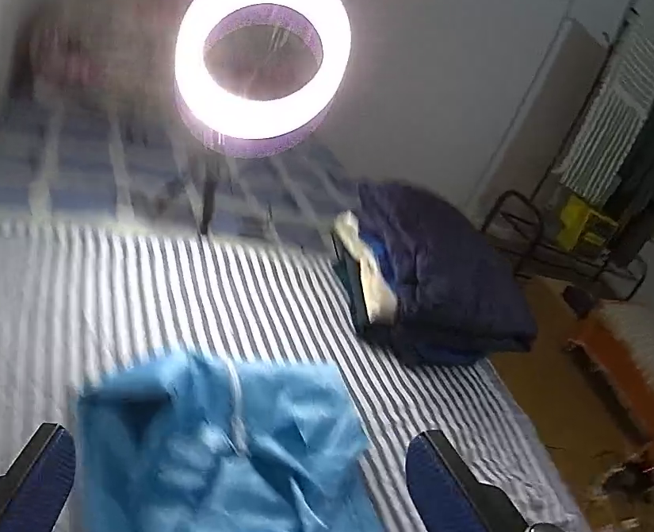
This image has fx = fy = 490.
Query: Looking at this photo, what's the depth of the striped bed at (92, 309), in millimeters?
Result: Maybe 605 millimeters.
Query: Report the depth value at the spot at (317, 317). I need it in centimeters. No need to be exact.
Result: Approximately 81 centimeters.
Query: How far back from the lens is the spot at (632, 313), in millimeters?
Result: The camera is 1997 millimeters from the spot at (632, 313).
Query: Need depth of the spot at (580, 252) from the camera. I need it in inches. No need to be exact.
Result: Somewhere near 97 inches.
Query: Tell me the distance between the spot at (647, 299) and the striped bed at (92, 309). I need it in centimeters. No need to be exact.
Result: My estimate is 356 centimeters.
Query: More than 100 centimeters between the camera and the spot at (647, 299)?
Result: yes
